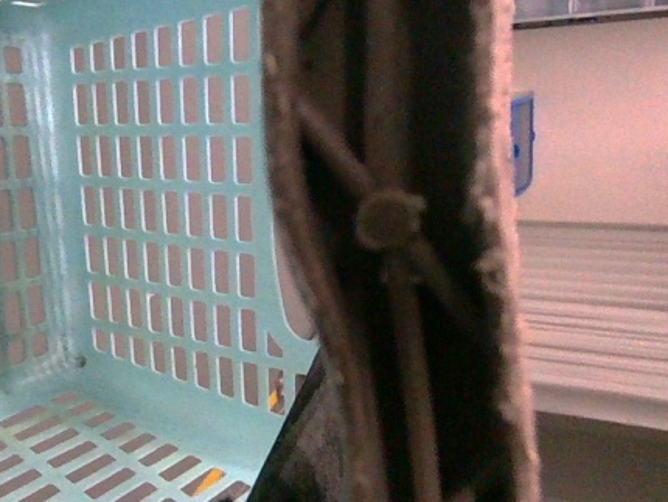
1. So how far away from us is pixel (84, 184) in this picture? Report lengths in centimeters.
31.7 centimeters
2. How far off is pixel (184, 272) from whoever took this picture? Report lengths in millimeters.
297 millimeters
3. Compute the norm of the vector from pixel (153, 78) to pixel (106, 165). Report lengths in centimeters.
5.6 centimeters
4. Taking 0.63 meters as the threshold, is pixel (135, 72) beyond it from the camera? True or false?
false
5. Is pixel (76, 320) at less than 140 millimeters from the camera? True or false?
false
